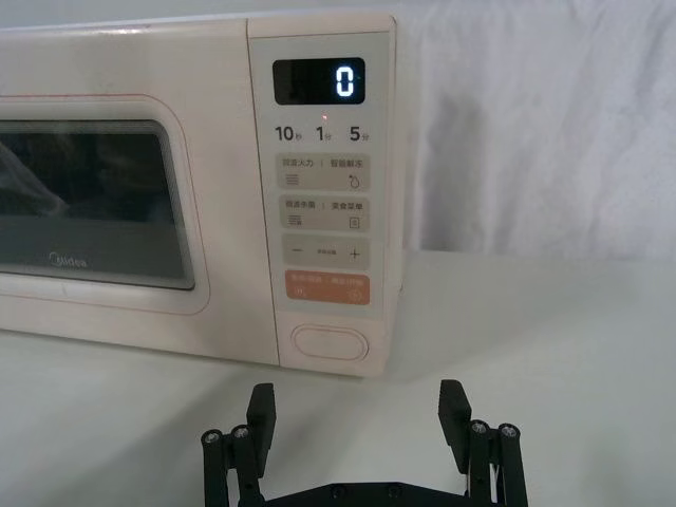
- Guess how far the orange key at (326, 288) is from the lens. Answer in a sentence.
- The orange key at (326, 288) is at a depth of 28.6 centimetres.
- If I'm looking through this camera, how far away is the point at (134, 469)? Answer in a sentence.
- In camera coordinates, the point at (134, 469) has a depth of 26.0 centimetres.
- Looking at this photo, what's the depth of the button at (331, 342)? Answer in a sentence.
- From the lens, the button at (331, 342) is about 30.5 centimetres away.
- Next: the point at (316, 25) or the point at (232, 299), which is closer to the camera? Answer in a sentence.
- In this photo, of the point at (316, 25) and the point at (232, 299), the one closer to the camera is the point at (316, 25).
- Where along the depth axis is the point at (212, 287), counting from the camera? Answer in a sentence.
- From where the picture was taken, the point at (212, 287) is about 30.9 centimetres away.
